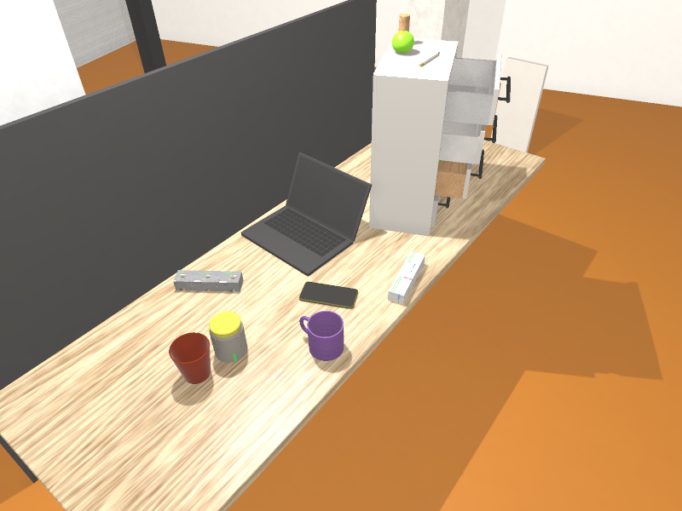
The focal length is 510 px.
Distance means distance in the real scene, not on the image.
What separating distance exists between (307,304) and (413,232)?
0.45 m

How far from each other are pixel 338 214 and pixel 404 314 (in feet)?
1.34

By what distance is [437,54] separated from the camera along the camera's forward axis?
4.742 feet

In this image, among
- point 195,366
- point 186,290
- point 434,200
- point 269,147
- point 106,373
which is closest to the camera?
point 195,366

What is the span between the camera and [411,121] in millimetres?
1404

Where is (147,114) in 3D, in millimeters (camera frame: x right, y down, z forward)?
(-554, -405, 1469)

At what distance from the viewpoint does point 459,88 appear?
61.71 inches

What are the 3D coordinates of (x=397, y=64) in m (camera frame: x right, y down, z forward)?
(0.156, -0.526, 1.407)

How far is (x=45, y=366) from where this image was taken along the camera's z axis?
49.65 inches

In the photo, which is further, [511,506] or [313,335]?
[511,506]

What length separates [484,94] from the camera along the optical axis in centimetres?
133.6

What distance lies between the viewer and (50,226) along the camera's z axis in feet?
4.48

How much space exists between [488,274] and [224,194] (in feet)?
4.19

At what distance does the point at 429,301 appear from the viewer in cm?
226.9

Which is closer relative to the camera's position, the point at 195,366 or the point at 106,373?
the point at 195,366

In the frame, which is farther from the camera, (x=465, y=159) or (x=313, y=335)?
(x=465, y=159)

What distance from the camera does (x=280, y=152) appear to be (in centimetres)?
200.1

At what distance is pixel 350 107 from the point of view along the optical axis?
226.0 centimetres

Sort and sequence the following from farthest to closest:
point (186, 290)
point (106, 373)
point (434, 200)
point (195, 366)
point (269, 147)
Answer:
point (269, 147) > point (434, 200) > point (186, 290) > point (106, 373) > point (195, 366)

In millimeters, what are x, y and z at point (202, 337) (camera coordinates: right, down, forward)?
(-327, 194, 1211)

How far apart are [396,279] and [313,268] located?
0.824ft

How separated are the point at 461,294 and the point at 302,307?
110.5 centimetres

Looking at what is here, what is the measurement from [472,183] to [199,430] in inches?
49.80
